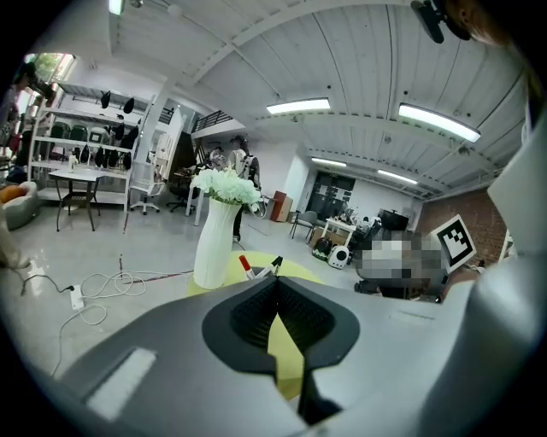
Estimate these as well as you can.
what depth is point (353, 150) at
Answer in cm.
roughly 313.6 cm
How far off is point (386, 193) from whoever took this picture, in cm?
roughly 390.2 cm
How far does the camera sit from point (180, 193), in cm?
roughly 231.4 cm
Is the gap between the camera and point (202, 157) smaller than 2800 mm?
no
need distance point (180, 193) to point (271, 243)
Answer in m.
roughly 2.133 m
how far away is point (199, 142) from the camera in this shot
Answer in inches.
roughly 202.9 in
